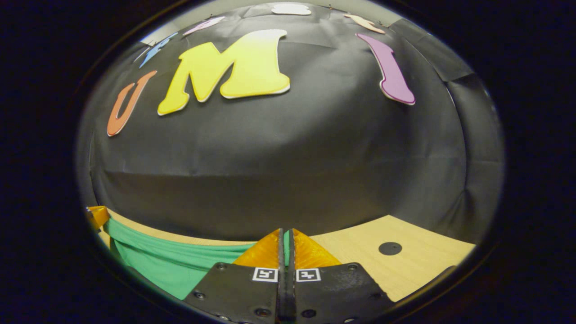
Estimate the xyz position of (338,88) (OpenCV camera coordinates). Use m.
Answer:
(0.103, -0.183, 0.245)

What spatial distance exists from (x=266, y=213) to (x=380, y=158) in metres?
0.284

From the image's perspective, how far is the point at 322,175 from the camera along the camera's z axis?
268mm

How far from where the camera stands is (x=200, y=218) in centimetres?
24.8

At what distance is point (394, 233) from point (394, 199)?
117 mm

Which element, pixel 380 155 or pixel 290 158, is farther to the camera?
pixel 380 155

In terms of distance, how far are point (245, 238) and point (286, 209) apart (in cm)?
12.6

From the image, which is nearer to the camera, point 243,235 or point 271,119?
point 271,119

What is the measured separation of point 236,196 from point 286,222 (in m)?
0.118

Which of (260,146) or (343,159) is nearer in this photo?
(260,146)

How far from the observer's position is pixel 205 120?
0.759 ft

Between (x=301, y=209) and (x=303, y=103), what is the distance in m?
0.233

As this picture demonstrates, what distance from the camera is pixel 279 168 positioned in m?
0.252

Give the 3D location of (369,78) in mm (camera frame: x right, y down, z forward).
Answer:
(193, -239, 244)

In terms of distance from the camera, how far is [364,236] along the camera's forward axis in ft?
0.917

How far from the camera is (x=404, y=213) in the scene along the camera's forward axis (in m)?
0.328

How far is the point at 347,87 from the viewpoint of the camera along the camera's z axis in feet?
0.804

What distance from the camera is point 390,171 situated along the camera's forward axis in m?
0.296

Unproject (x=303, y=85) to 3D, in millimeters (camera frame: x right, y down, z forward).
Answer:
(29, -182, 243)

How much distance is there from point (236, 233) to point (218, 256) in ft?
0.251

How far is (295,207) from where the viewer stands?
27.4cm
